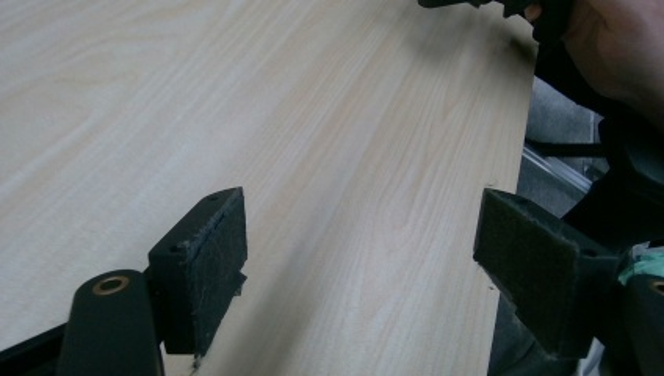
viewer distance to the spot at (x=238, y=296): 14.8 cm
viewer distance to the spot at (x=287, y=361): 14.3 cm
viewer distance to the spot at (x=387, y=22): 27.6 cm
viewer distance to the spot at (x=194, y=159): 16.8 cm
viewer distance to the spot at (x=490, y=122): 26.3 cm
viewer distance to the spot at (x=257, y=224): 16.4 cm
